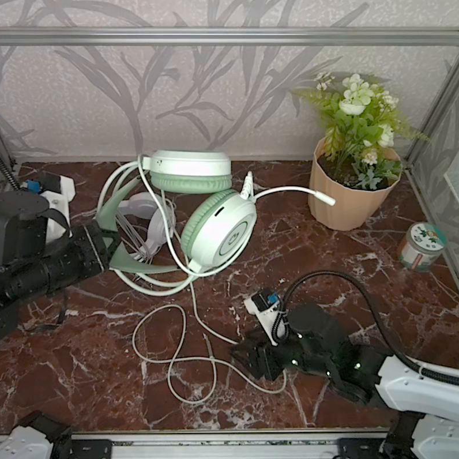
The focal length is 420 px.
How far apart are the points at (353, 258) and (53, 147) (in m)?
0.88
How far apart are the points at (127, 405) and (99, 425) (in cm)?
6.0
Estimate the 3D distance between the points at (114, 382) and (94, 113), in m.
0.68
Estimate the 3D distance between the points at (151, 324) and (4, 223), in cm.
58.5
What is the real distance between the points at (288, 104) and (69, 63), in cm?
57.4
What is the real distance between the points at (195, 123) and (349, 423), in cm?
79.7
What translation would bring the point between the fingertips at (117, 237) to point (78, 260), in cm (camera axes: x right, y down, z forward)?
-3.1, 1.8, -10.3
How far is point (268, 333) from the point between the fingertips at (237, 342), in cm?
11.0
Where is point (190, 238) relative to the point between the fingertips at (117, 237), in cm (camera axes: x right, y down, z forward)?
10.6, -1.2, -13.4
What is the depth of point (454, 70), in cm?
103.9
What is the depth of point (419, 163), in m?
1.25
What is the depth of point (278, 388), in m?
0.84
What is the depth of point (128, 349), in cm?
88.5
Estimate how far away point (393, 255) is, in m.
1.04
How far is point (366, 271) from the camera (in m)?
1.01
